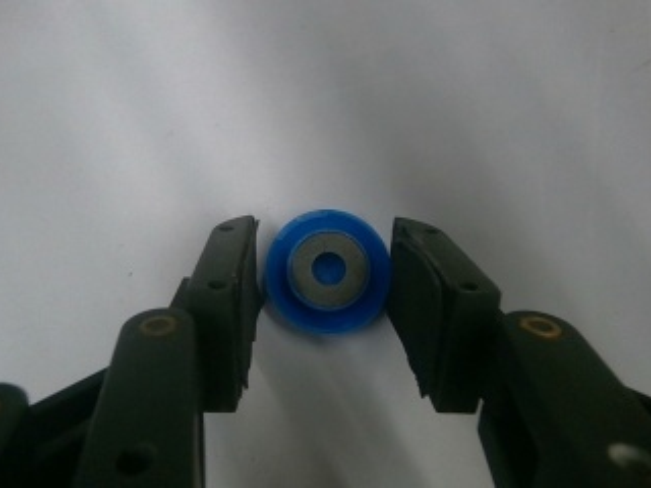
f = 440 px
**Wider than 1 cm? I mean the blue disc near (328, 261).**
yes

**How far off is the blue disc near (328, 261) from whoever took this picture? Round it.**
Close to 9 cm.

